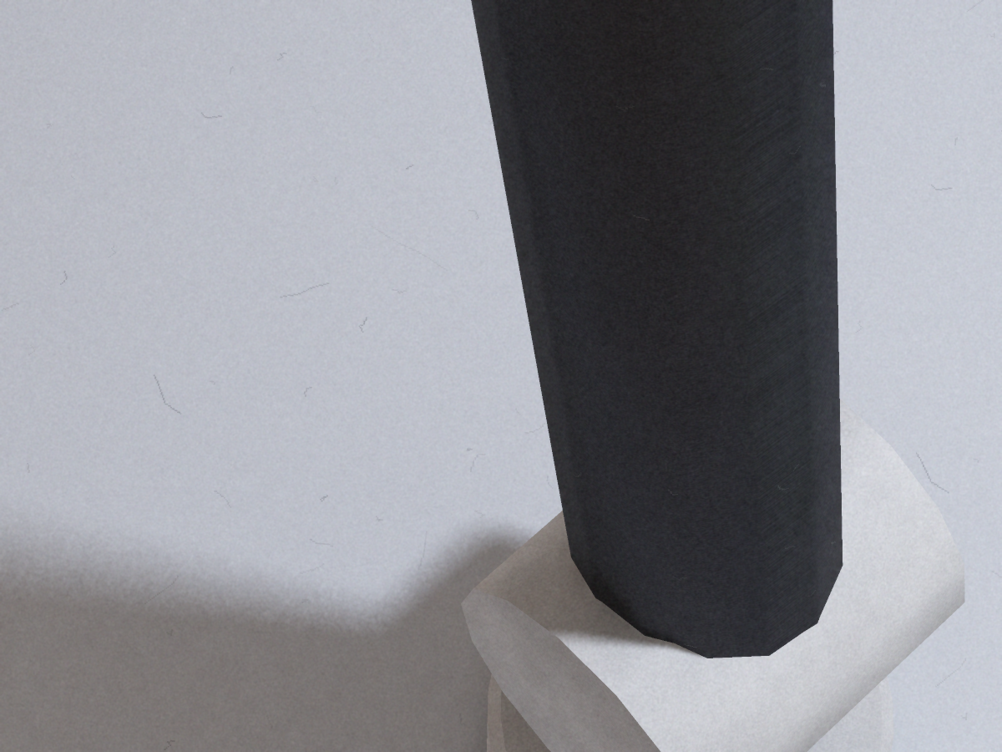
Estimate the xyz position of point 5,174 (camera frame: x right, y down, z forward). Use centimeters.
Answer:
(-17.0, -6.9, 100.0)

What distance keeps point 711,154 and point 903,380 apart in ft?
1.34

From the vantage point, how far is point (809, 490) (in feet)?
2.31

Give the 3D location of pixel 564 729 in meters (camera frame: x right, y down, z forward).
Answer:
(0.017, 0.098, 0.806)

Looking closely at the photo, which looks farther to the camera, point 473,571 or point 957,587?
point 473,571

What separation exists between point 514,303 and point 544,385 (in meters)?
0.29

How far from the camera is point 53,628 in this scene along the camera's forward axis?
3.049 ft

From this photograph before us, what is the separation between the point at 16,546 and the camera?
941 millimetres

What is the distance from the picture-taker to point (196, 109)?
1.01 m

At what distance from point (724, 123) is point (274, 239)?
0.44 metres

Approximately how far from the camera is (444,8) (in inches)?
40.57

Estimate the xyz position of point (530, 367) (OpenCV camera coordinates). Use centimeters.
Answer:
(1.0, -0.3, 97.1)

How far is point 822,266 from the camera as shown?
63.8 centimetres

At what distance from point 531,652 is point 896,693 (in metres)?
0.19

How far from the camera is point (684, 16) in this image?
0.54 m

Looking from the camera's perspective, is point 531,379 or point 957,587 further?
point 531,379

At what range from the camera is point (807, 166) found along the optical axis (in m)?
0.60

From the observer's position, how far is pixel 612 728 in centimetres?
76.7

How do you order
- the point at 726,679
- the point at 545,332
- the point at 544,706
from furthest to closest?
1. the point at 544,706
2. the point at 726,679
3. the point at 545,332

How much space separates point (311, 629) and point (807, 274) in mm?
343

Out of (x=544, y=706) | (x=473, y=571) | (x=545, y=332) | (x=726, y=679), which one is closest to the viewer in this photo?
(x=545, y=332)

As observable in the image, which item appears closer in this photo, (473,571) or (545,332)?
(545,332)

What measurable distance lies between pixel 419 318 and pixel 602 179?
39.9 cm
